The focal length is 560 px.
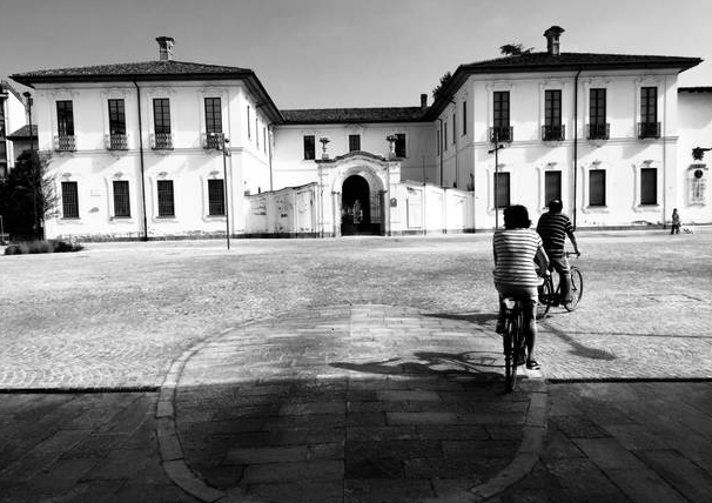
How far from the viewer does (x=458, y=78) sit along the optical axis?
34712 millimetres

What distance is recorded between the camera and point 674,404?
4.44m

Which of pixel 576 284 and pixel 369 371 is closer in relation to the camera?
pixel 369 371

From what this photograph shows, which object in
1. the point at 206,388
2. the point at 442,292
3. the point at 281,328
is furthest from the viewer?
the point at 442,292

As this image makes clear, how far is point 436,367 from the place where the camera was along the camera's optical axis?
17.9 feet

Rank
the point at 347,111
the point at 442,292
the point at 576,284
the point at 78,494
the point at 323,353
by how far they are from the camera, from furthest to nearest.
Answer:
1. the point at 347,111
2. the point at 442,292
3. the point at 576,284
4. the point at 323,353
5. the point at 78,494

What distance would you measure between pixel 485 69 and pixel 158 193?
2080cm

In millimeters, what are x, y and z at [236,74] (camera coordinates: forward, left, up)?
(32372, 6866, 10182)

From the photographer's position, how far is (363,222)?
36.6 m

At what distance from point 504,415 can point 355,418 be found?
3.70ft

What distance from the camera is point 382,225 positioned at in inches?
1335

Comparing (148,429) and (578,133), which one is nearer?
(148,429)

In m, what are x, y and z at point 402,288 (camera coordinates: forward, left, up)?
(11.06, -0.91, -0.73)

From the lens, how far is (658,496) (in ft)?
9.92

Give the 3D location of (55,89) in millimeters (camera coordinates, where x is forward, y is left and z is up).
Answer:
(33036, 17652, 9500)

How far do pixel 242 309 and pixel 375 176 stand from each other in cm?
2518

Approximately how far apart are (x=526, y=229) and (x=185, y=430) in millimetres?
3289

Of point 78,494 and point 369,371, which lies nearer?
point 78,494

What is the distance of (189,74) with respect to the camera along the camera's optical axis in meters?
32.3

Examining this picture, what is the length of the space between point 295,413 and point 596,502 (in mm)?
2193

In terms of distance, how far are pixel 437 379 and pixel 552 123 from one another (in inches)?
1271

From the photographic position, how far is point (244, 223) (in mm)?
34019

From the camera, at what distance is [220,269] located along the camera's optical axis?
15.2 m
